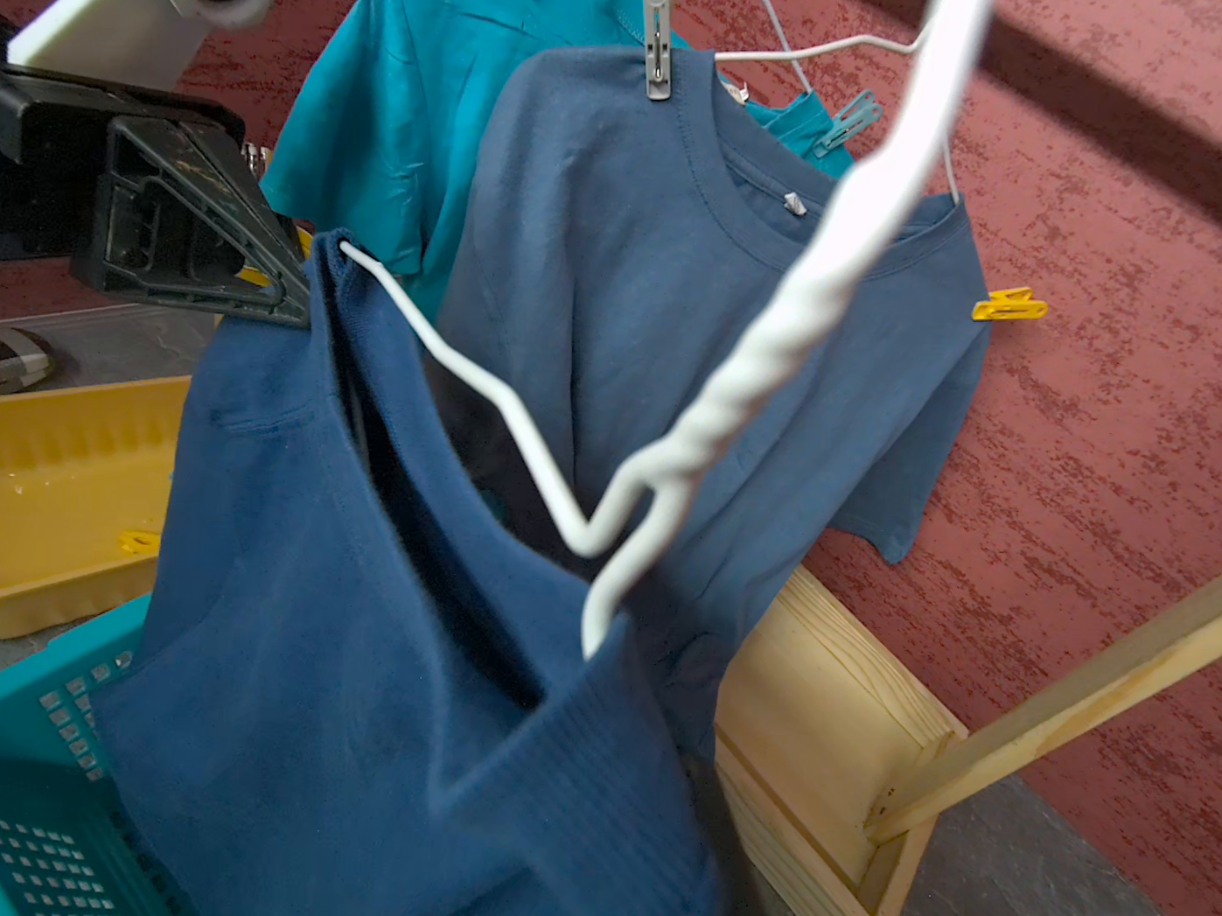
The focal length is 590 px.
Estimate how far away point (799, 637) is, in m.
0.64
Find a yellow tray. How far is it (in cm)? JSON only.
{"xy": [11, 492], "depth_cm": 44.1}
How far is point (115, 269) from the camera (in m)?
0.22
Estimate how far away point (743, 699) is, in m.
0.56
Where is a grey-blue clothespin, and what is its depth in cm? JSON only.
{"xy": [863, 109], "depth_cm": 45.8}
